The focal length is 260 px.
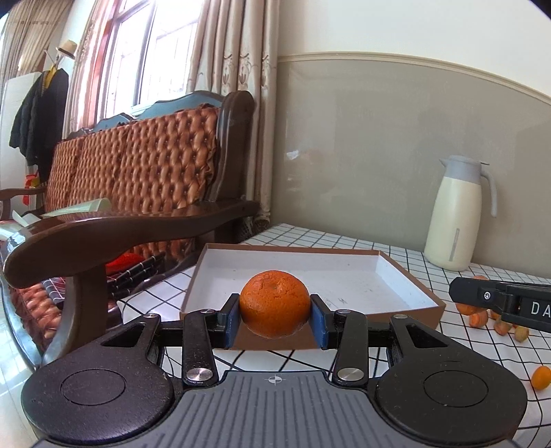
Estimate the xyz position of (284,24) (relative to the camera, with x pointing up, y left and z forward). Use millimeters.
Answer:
(745, -30, 671)

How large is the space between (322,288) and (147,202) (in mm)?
612

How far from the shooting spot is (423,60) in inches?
20.45

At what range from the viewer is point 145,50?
3.487ft

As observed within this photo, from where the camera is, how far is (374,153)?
2.172 ft

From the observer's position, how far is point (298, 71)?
0.691m

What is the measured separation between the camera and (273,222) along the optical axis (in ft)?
2.768

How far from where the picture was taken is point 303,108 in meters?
0.717

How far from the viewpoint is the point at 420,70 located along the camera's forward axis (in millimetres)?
534

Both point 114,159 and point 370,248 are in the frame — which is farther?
point 114,159

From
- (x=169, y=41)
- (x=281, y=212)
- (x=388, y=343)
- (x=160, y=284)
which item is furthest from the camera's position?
(x=169, y=41)

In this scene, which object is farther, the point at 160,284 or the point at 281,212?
the point at 281,212

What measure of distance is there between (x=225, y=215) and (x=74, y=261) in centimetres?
38.6

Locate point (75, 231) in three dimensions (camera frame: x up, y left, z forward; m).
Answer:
(0.009, 0.271, 0.272)

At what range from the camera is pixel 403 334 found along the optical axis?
78mm

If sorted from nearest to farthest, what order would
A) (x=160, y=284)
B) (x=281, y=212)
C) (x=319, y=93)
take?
1. (x=160, y=284)
2. (x=319, y=93)
3. (x=281, y=212)

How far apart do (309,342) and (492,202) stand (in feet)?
1.821

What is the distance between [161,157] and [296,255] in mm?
558

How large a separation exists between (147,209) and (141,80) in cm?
98.4

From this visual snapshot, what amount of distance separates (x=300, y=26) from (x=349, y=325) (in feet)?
3.086

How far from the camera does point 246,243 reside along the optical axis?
1.931 feet

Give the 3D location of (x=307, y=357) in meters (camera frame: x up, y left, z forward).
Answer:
(-0.129, -0.034, 0.258)
